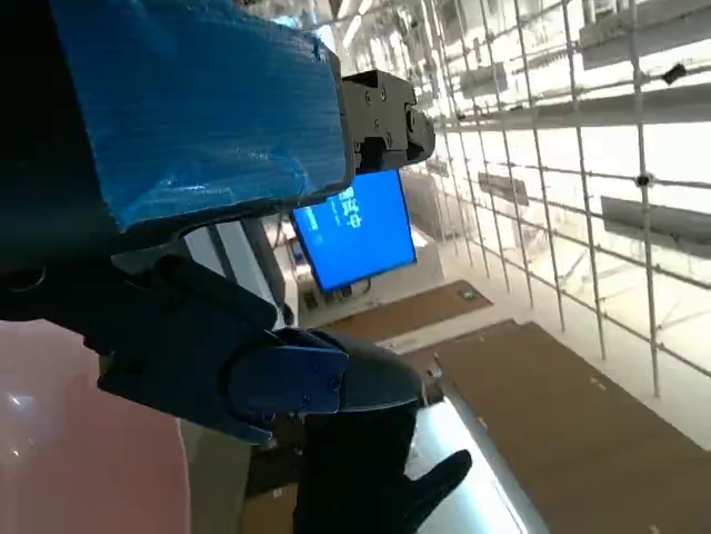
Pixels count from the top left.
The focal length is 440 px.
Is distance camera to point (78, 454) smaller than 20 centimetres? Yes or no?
no
